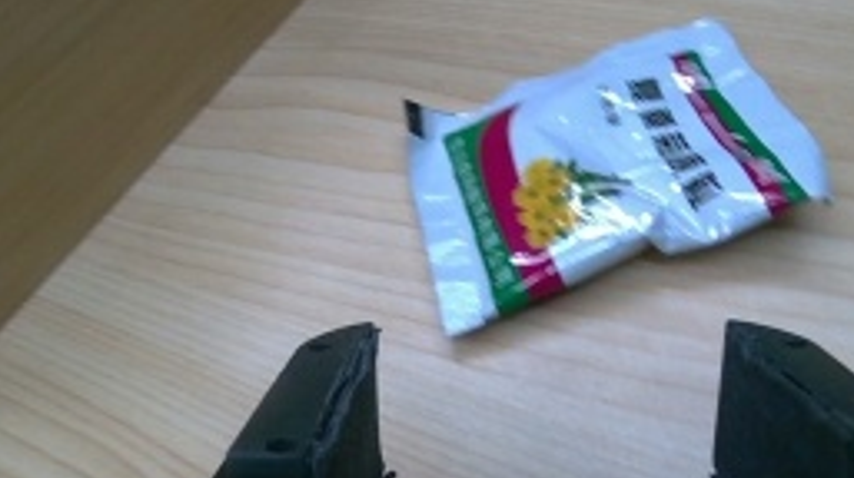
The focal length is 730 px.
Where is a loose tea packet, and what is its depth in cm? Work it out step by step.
Location: (606, 160)
Endpoints: (420, 222), (795, 120)
Size in pixels = sqrt((795 - 420)^2 + (222 - 120)^2) = 389 px
Actual size: about 8.1 cm
Distance = focal length * actual size / size in pixels = 730 * 8.1 / 389 = 15.2 cm
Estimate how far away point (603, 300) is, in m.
0.144
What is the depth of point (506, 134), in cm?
16.1
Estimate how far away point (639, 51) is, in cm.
17.3
